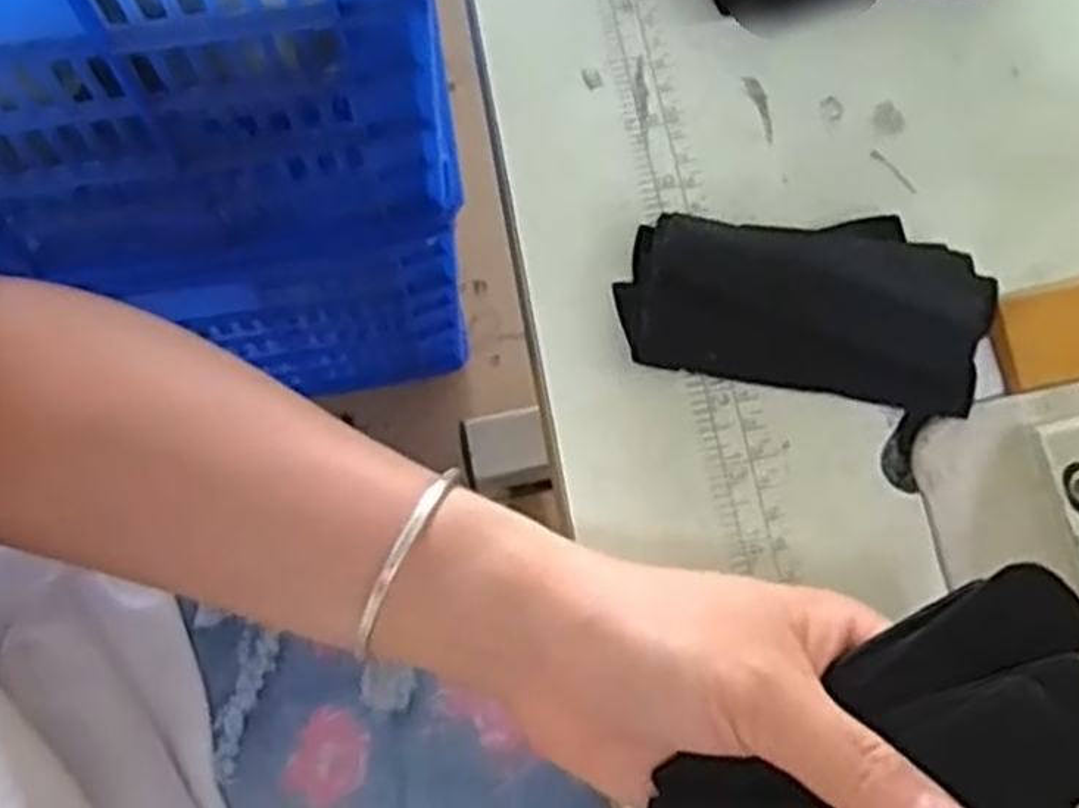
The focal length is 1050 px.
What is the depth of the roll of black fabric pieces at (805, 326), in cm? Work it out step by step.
Edges: (632, 264), (991, 329)
Actual size ≈ 12.5 cm
Apparent size = √((991 - 632)² + (329 - 264)²) = 365 px
Depth = focal length × actual size / apparent size = 1050 × 12.5 / 365 = 36.0 cm
